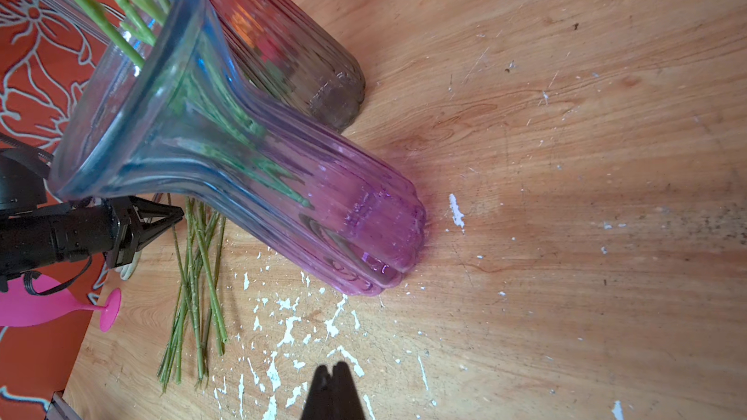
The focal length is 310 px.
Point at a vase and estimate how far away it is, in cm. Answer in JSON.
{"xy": [173, 126], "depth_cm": 10.6}
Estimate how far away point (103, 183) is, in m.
0.10
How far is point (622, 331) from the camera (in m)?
0.17
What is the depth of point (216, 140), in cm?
12.4
